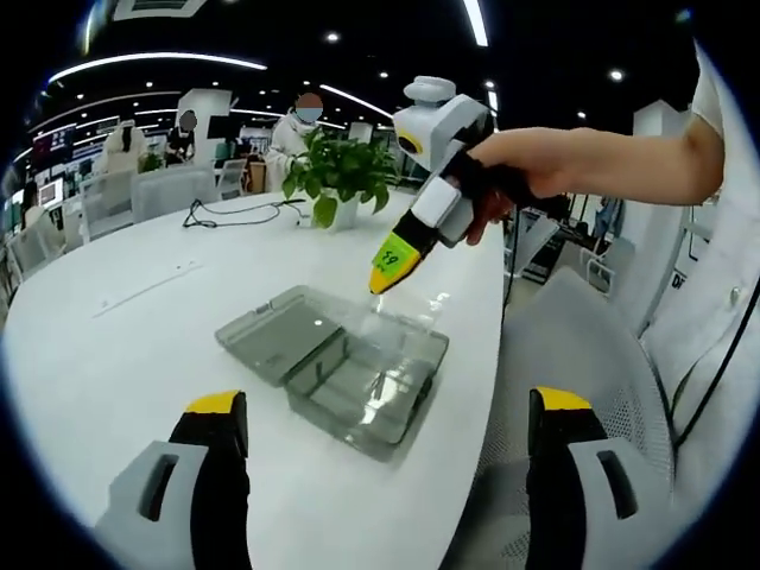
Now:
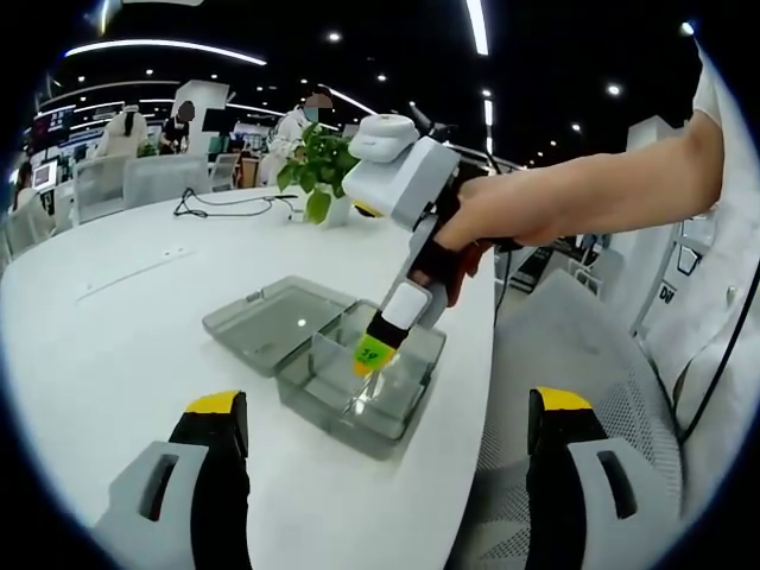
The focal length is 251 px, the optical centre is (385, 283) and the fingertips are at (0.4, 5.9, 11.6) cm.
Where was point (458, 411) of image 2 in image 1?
[461, 413]
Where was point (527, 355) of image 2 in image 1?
[532, 356]
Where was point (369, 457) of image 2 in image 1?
[373, 460]
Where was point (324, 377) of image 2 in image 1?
[332, 384]
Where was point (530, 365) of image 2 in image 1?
[533, 365]
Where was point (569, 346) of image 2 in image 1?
[573, 346]
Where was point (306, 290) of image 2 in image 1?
[314, 299]
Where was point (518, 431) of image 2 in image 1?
[520, 434]
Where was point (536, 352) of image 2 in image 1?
[540, 353]
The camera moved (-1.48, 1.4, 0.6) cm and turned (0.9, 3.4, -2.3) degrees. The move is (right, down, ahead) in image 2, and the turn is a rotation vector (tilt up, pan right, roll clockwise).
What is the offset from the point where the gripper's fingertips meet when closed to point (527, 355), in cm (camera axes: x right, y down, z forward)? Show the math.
Match in image 1: (532, 356)
Lens distortion: too large to triangulate
Depth by eye ≈ 28.9 cm
Right of the camera ≈ 19.2 cm
Down from the camera ≈ 9.7 cm
Offset = (right, down, depth) - fingertips = (19.2, 9.7, 28.9) - (0.4, 5.9, 11.6) = (18.8, 3.8, 17.3) cm
Would the fingertips close on that exact spot? no
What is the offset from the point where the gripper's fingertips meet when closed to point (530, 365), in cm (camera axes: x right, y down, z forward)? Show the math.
Match in image 1: (533, 365)
Lens distortion: too large to triangulate
Depth by eye ≈ 27.2 cm
Right of the camera ≈ 18.7 cm
Down from the camera ≈ 10.5 cm
Offset = (right, down, depth) - fingertips = (18.7, 10.5, 27.2) - (0.4, 5.9, 11.6) = (18.3, 4.6, 15.6) cm
Would the fingertips close on that exact spot? no
